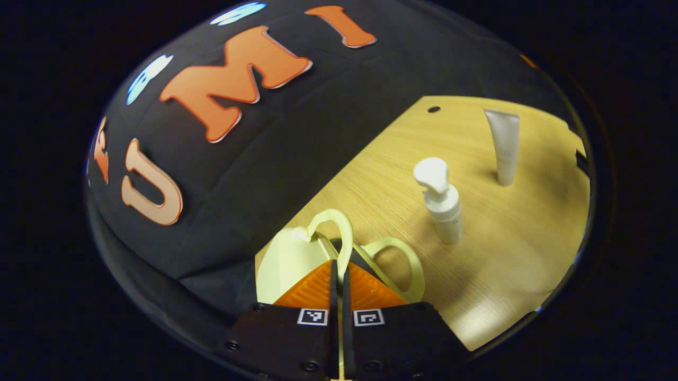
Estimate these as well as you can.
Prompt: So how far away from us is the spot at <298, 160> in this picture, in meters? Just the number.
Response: 0.558

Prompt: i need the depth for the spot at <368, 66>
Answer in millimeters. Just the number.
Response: 506

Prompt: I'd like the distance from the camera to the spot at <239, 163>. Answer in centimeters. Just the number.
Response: 47.3

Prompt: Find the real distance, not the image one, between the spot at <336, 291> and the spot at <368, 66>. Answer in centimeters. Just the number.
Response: 80.0

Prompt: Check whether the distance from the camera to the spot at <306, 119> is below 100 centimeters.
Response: Yes.

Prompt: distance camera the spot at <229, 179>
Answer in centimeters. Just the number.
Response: 47.9

